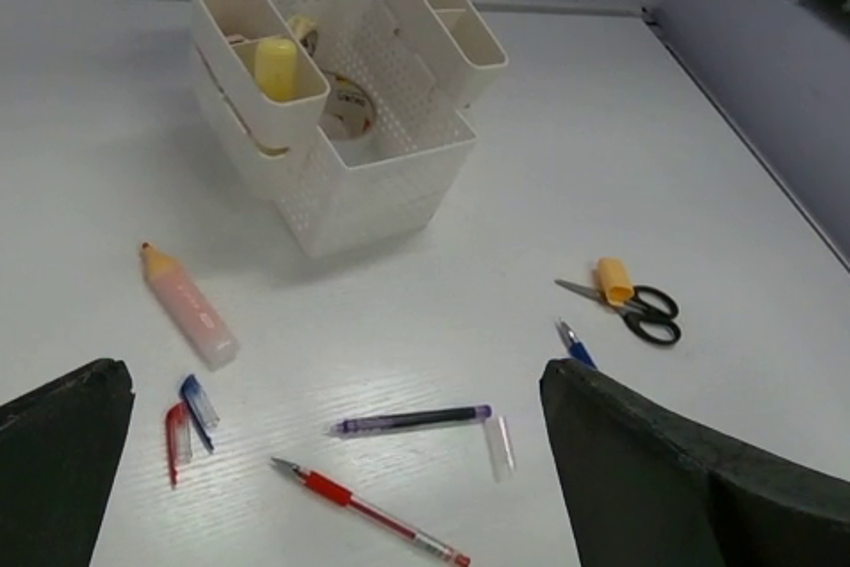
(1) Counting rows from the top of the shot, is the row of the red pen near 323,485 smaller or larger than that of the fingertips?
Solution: larger
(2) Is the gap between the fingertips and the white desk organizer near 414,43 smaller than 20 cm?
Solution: no
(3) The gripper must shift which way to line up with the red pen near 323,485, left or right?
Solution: left
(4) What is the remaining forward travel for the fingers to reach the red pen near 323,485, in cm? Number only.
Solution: 9.5
